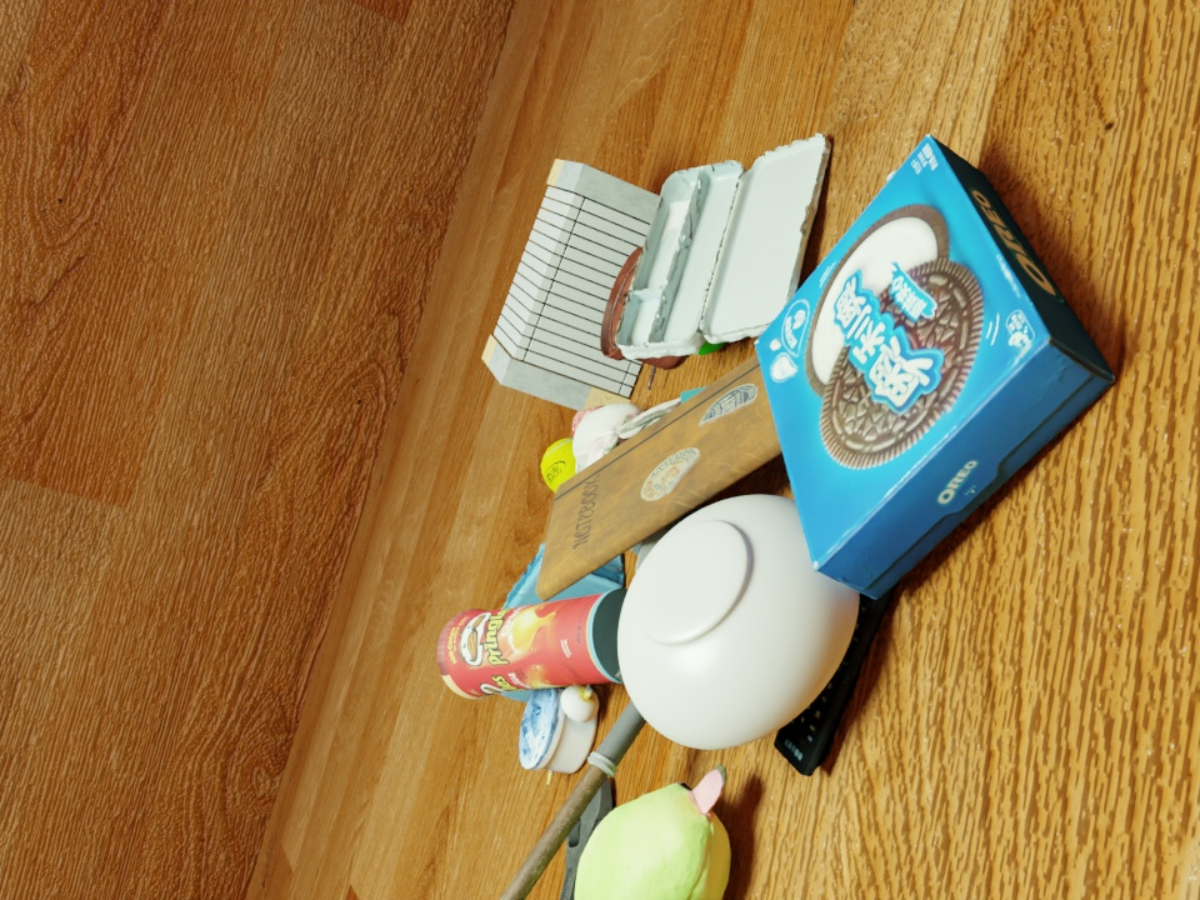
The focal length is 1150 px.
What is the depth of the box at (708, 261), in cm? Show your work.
Opposite edges: (823, 135), (625, 357)
True size parallel to the image plane: about 26.3 cm
Size in pixels = sqrt((823 - 625)^2 + (357 - 135)^2) = 297 px
Distance from the camera = focal length * true size / size in pixels = 1150 * 26.3 / 297 = 101.8 cm
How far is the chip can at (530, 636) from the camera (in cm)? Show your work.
Opposite edges: (437, 658), (617, 635)
True size parallel to the image plane: about 16.6 cm
Size in pixels = sqrt((617 - 437)^2 + (658 - 635)^2) = 181 px
Distance from the camera = focal length * true size / size in pixels = 1150 * 16.6 / 181 = 105.5 cm
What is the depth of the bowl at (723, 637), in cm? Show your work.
Opposite edges: (737, 496), (737, 746)
True size parallel to the image plane: about 16.0 cm
Size in pixels = 746 - 496 = 250 px
Distance from the camera = focal length * true size / size in pixels = 1150 * 16.0 / 250 = 73.6 cm
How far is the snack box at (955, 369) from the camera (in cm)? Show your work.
Opposite edges: (808, 554), (1073, 310)
True size parallel to the image plane: about 22.5 cm
Size in pixels = sqrt((1073 - 808)^2 + (554 - 310)^2) = 360 px
Distance from the camera = focal length * true size / size in pixels = 1150 * 22.5 / 360 = 71.9 cm
